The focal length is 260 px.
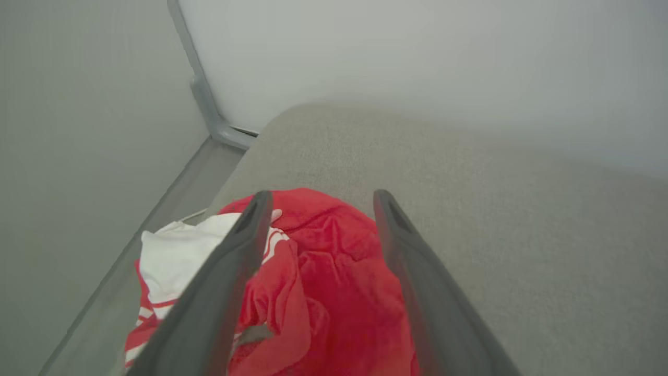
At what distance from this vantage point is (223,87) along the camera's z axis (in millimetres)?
686

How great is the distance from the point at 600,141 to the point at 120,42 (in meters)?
0.833

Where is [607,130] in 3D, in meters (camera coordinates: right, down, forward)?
(0.468, -0.084, 0.409)

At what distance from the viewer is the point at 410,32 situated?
0.419 meters

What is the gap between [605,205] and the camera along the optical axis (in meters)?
0.282

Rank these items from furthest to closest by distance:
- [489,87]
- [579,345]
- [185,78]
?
[185,78] → [489,87] → [579,345]

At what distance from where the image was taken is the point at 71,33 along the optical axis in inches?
13.16

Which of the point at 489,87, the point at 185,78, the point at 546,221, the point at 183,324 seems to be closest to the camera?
the point at 183,324

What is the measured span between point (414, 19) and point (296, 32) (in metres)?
0.221

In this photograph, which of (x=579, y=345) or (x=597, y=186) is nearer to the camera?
(x=579, y=345)

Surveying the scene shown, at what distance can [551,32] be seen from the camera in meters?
0.342

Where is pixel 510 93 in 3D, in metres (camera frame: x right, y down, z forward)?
(0.310, -0.152, 0.436)

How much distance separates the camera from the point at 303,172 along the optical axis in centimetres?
30.4

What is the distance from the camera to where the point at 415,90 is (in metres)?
0.497

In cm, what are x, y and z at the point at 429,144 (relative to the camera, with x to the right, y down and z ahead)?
(12.7, -4.6, 33.3)

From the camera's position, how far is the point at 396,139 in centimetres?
33.8

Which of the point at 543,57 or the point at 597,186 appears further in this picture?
the point at 543,57

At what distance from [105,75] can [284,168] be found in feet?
1.154

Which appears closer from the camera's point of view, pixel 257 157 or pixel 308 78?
pixel 257 157

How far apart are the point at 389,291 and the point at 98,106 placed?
51.0 centimetres

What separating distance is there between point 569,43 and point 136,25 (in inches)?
26.68

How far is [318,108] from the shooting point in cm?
38.5

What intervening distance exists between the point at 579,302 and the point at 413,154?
0.213 meters
